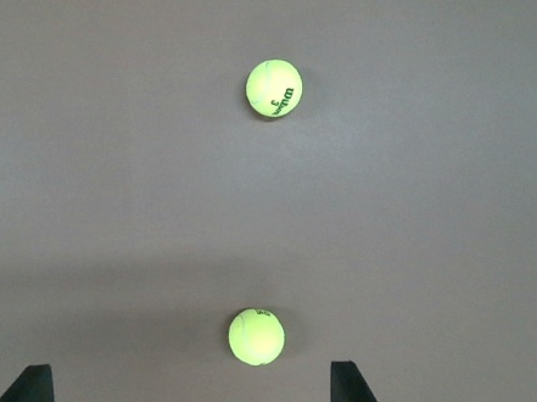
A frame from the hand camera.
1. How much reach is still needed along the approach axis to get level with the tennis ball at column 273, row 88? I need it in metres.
0.410 m
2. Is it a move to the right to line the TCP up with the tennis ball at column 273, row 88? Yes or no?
Yes
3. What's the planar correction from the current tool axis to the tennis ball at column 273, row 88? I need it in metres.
Right: 0.073 m, up: 0.144 m
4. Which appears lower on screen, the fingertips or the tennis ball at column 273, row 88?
The fingertips
